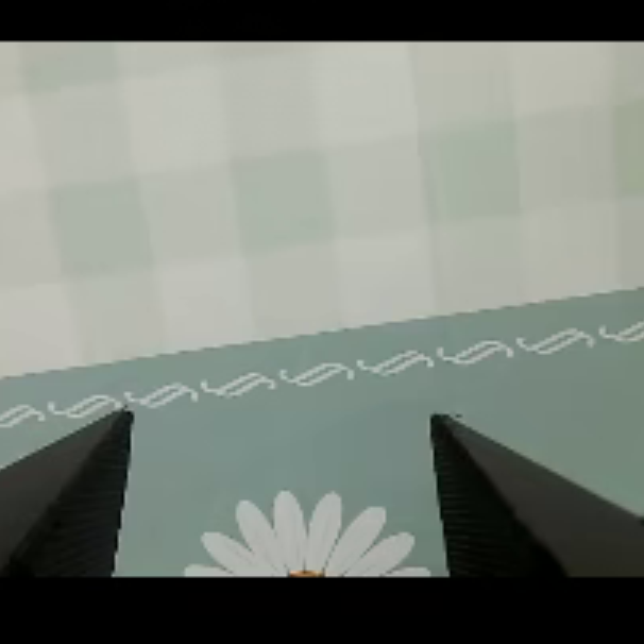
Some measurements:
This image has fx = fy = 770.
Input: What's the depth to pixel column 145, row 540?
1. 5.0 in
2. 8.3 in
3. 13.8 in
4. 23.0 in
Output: 3
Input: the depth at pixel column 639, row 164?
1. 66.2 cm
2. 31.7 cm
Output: 2
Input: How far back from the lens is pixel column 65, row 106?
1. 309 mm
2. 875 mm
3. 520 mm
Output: 1
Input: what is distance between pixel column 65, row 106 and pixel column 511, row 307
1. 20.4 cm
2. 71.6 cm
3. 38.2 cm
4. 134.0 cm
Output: 1
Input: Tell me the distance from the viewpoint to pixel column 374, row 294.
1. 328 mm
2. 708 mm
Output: 1
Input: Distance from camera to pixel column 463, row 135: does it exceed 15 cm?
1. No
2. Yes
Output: 2
